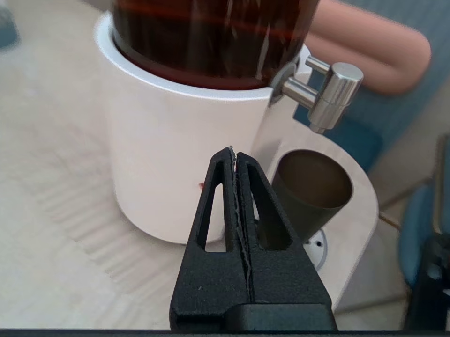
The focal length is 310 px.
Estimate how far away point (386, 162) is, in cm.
134.3
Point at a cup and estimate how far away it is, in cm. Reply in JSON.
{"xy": [312, 185], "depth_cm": 33.9}
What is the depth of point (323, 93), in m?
0.240
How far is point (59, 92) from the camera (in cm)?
61.1
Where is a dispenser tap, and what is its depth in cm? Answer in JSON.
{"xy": [326, 102], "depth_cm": 24.4}
